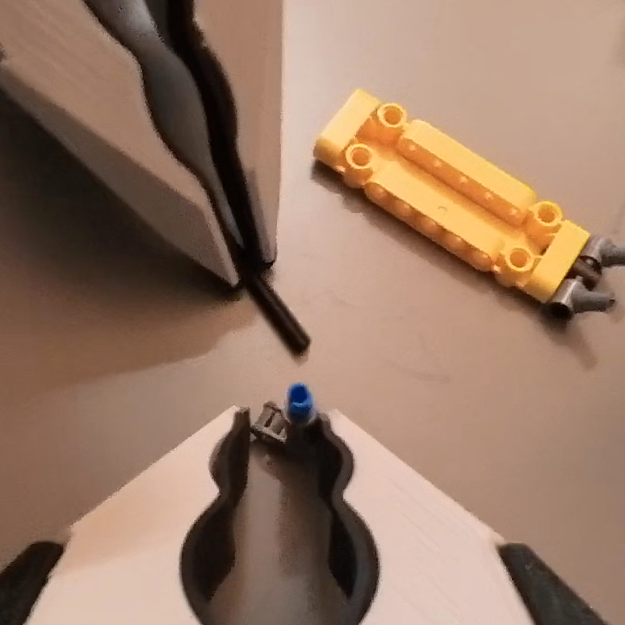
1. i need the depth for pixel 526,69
I'd say 21.5 cm.
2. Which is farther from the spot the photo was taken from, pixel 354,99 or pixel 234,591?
Probably pixel 354,99.
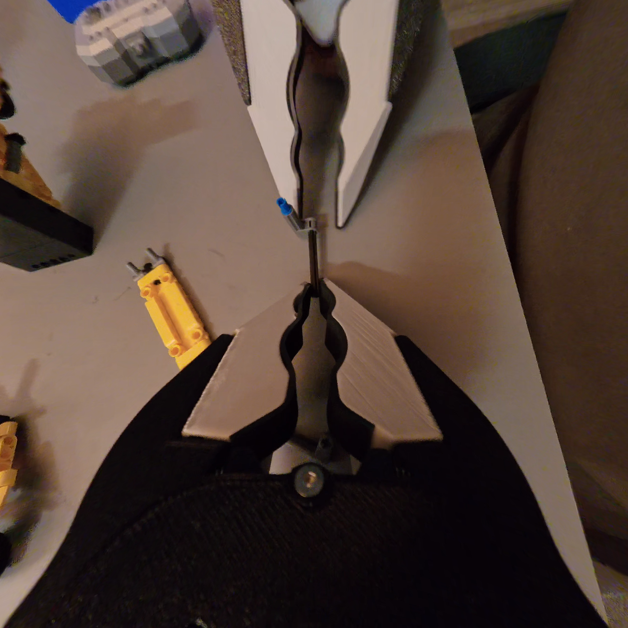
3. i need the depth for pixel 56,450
I'd say 16.3 cm.
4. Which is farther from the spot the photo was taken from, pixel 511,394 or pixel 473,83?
Probably pixel 473,83.
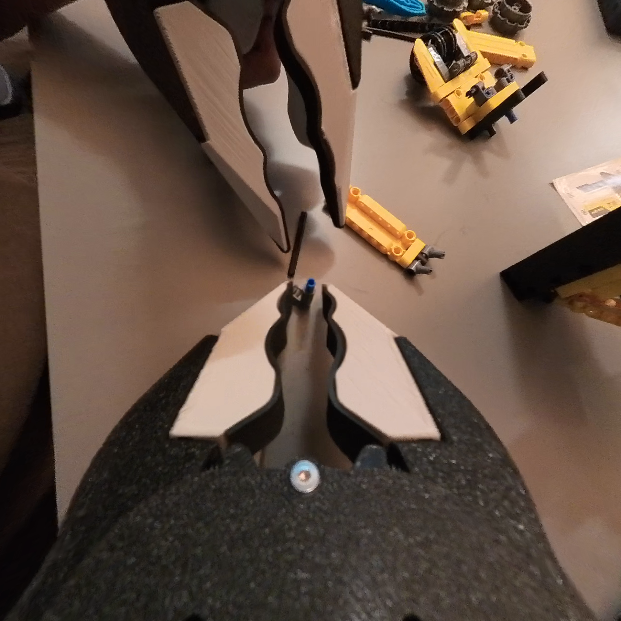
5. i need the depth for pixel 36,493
I'd say 12.9 cm.
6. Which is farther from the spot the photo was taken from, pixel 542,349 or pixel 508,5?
Probably pixel 508,5.
